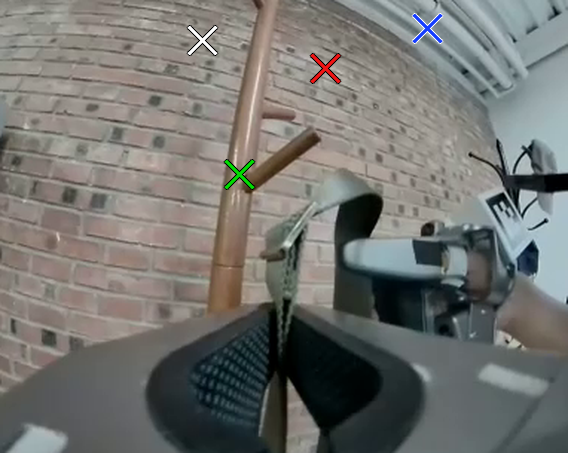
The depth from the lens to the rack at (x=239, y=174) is 223 mm.
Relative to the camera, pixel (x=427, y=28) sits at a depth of 873 mm.
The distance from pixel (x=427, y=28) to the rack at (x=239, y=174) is 1544 mm.
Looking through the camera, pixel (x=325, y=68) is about 723 mm away.
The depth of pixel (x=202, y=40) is 556 mm.
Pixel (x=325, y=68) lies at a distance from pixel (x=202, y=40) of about 458 mm.
